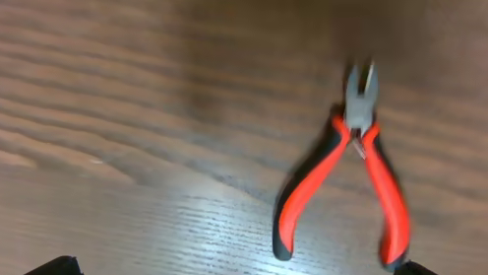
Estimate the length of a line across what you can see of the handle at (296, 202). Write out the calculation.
Real size: about 7.9 cm
Edges: (273, 250), (339, 116)
Size in the image = sqrt((339 - 273)^2 + (250 - 116)^2) = 149 px
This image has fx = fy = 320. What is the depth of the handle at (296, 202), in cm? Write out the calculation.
Depth = focal length * real size / size in the image = 320 * 7.9 / 149 = 17.0 cm
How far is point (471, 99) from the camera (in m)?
0.160
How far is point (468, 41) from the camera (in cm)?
15.5
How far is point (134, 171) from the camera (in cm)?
18.5
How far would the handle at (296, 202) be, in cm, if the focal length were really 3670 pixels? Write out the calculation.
Depth = focal length * real size / size in the image = 3670 * 7.9 / 149 = 194.6 cm
